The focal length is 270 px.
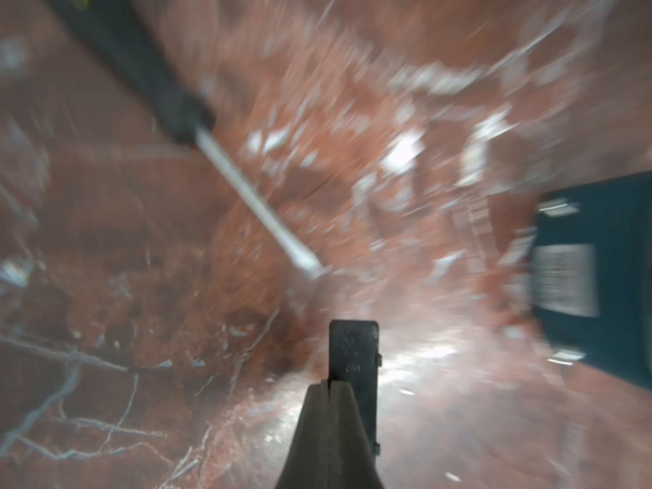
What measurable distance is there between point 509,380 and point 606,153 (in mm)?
133

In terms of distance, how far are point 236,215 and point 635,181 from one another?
16.3 centimetres

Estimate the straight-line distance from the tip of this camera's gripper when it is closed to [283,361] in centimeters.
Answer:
3.9

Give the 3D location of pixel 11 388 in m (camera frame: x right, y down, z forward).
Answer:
(-0.127, 0.054, 0.112)

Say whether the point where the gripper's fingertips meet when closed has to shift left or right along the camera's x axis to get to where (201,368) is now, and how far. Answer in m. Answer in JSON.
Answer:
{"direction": "left", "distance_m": 0.057}

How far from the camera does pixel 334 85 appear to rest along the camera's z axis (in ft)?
0.427

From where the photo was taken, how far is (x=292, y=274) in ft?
0.422

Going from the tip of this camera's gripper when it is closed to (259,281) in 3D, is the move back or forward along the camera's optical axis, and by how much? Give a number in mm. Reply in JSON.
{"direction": "forward", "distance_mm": 31}

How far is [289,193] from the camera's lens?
12.8 centimetres

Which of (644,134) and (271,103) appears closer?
(271,103)

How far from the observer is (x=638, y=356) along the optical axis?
101mm

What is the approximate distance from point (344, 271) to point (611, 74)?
0.616 feet

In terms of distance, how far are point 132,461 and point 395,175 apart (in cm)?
16.9

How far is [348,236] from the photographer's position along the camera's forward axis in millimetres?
132

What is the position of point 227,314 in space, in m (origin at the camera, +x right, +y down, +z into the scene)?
(-0.044, 0.029, 0.124)

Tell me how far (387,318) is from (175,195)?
112mm

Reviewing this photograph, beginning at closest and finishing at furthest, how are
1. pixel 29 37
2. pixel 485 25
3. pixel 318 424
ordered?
pixel 318 424 < pixel 29 37 < pixel 485 25

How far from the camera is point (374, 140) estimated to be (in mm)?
134

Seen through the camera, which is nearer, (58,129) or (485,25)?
(58,129)

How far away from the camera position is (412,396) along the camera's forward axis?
0.139 metres

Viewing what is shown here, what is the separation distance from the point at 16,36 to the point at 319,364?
179 millimetres

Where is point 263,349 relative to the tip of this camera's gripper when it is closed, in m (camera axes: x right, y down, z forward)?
(-0.030, -0.005, 0.031)

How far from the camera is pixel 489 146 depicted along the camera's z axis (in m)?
0.143

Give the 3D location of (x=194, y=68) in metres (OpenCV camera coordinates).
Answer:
(-0.058, -0.072, 0.121)

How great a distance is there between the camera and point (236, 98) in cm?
12.3

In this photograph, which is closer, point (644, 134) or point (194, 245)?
point (194, 245)

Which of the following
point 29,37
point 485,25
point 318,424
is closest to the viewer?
point 318,424
